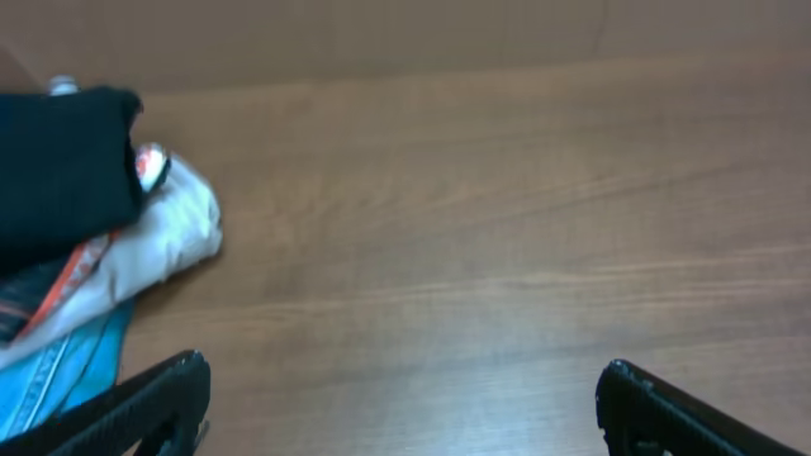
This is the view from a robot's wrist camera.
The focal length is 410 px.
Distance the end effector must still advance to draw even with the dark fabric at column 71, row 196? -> 6.8 in.
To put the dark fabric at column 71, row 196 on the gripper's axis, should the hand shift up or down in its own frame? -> Down.
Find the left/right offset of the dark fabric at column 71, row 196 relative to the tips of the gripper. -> Left: 8.4 in.
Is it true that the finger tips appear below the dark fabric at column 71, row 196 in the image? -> Yes.
